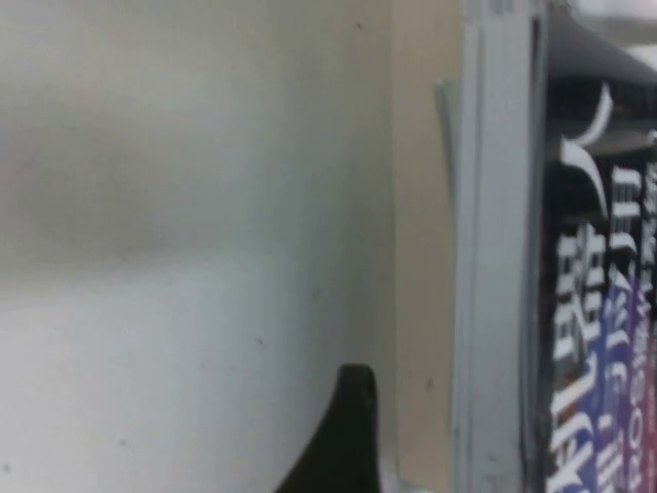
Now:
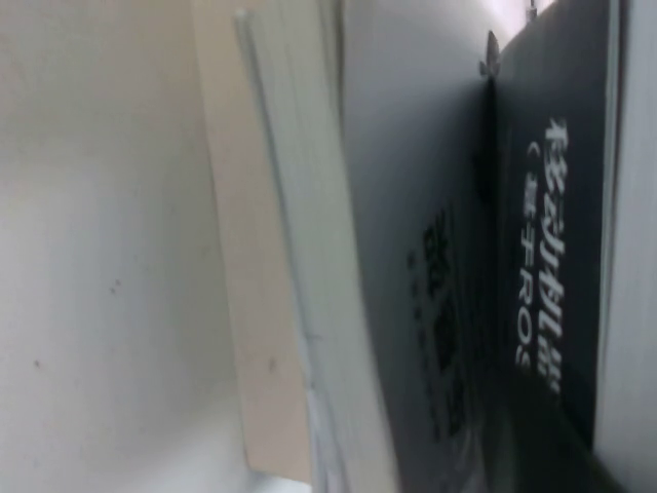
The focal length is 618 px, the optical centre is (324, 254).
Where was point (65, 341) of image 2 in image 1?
[287, 324]
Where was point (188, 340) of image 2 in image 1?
[370, 346]
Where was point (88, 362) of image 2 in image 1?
[300, 344]
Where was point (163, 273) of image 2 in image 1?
[359, 287]
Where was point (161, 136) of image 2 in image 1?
[372, 177]
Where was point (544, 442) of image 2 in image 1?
on the gripper
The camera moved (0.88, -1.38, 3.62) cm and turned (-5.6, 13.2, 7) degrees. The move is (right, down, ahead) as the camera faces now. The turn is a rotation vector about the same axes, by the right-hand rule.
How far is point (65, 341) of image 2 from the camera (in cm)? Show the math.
Same point in image 1: (287, 324)
Lens distortion: small
With the camera's turn undone = (287, 324) rotated by (5.6, -13.2, -7) degrees = (146, 278)
Disparity in x = 146 − 65 = 81 px
Pixels from centre = 146 − 324 = -178 px
Depth = (focal length × move right − pixels from centre × move ahead) / disparity = (618 × 0.88 − (-178) × 3.62) / 81 = (543.84 − (-644.36)) / 81 = 1188.2 / 81 = 14.7 cm
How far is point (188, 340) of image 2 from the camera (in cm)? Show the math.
Same point in image 1: (370, 346)
Lens distortion: small
With the camera's turn undone = (370, 346) rotated by (5.6, -13.2, -7) degrees = (234, 288)
Disparity in y = 288 − 340 = -52 px
Pixels from centre = 288 − 254 = 34 px
Depth = (focal length × move down − pixels from centre × move ahead) / disparity = (618 × (-1.38) − 34 × 3.62) / (-52) = (-852.84 − 123.08) / (-52) = -975.92 / (-52) = 18.8 cm
